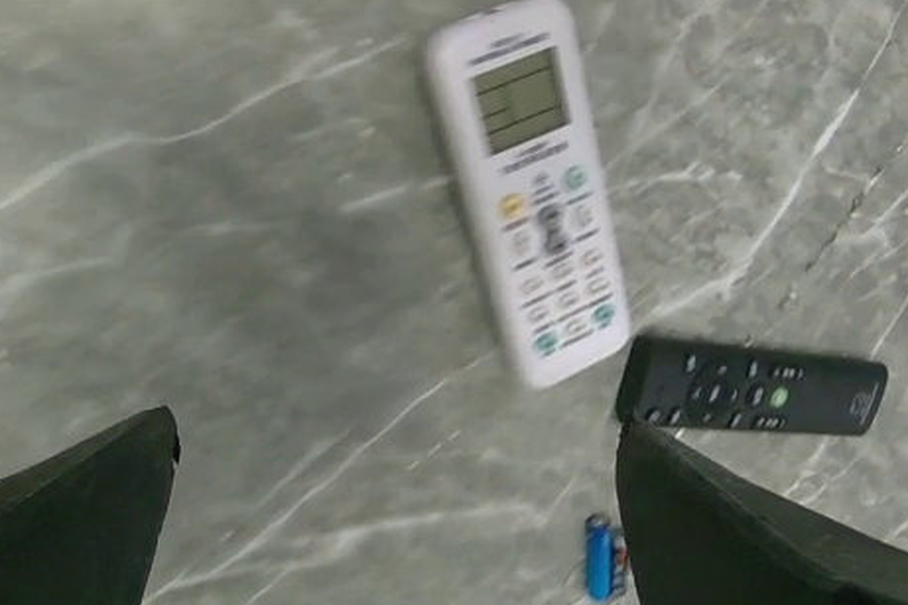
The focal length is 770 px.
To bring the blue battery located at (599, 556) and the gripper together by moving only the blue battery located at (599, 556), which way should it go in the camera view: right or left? Left
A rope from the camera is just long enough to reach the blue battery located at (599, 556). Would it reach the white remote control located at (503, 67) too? Yes
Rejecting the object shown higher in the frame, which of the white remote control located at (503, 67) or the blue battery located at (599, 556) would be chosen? The blue battery
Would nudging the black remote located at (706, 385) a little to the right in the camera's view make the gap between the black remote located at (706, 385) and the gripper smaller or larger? Larger
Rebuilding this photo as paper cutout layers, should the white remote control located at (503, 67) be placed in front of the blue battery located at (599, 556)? Yes
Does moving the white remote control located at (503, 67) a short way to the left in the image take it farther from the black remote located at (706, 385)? Yes
